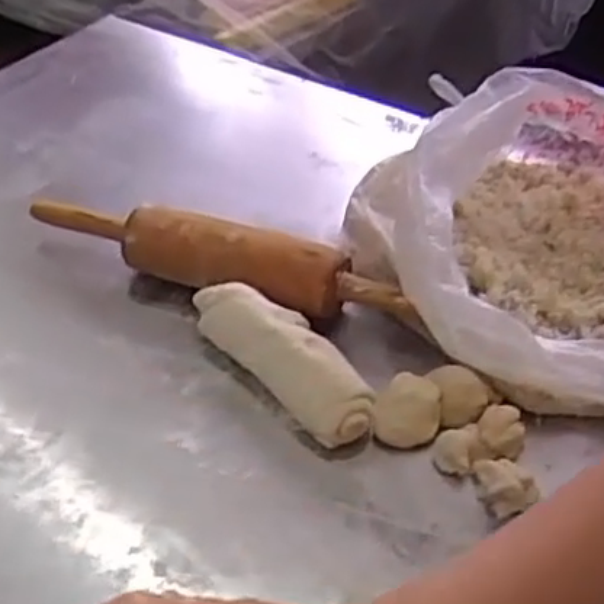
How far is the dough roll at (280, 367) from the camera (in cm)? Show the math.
Endpoints: (209, 286), (367, 433)
Actual size: about 15.1 cm
Size in the image = sqrt((367 - 209)^2 + (433 - 286)^2) = 216 px
Focal length: about 910 px
Depth = focal length * actual size / size in the image = 910 * 15.1 / 216 = 63.6 cm
